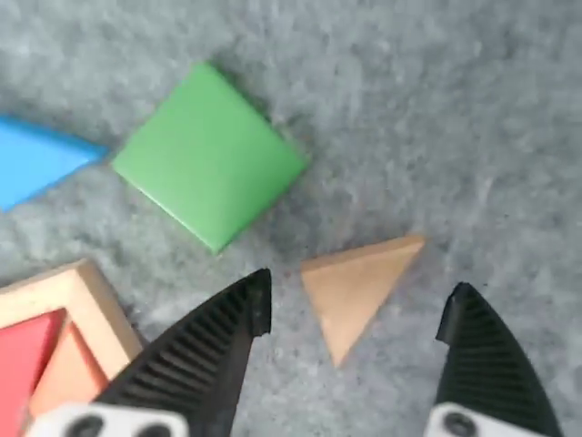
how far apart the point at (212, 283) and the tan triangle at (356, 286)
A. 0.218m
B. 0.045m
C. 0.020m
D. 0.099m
B
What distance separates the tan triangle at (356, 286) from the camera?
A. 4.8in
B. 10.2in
A
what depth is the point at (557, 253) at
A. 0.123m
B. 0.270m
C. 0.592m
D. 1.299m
A
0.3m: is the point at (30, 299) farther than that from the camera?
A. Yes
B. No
B
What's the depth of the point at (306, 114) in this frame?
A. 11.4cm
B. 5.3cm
A
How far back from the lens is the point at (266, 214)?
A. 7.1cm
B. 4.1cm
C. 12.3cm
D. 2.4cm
C
